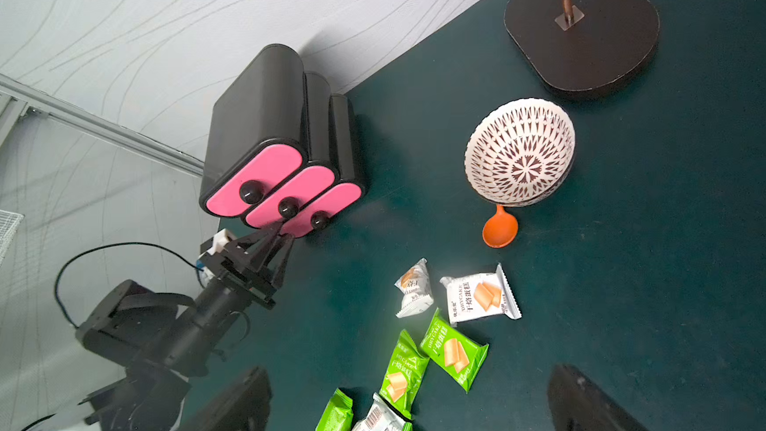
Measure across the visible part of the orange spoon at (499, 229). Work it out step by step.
Actual span ≈ 4.2 cm
Edges: (490, 246), (509, 214)
Span in pixels = √((509 - 490)² + (246 - 214)²) = 37 px
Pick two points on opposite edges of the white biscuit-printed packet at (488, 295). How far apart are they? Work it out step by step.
Actual span ≈ 7.2 cm
Edges: (448, 306), (510, 290)
Span in pixels = √((510 - 448)² + (306 - 290)²) = 64 px
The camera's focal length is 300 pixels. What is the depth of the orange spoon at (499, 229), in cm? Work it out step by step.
Distance = focal length · actual span / span in pixels = 300 · 4.2 / 37 = 34.1 cm
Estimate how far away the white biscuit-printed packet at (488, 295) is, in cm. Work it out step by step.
Distance = focal length · actual span / span in pixels = 300 · 7.2 / 64 = 33.8 cm
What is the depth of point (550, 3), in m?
0.403
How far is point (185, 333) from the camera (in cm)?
35.0
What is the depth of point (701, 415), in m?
0.225
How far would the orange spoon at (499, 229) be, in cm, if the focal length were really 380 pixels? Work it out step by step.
Distance = focal length · actual span / span in pixels = 380 · 4.2 / 37 = 43.1 cm
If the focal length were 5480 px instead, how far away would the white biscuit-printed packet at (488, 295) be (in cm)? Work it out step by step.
Distance = focal length · actual span / span in pixels = 5480 · 7.2 / 64 = 616.5 cm
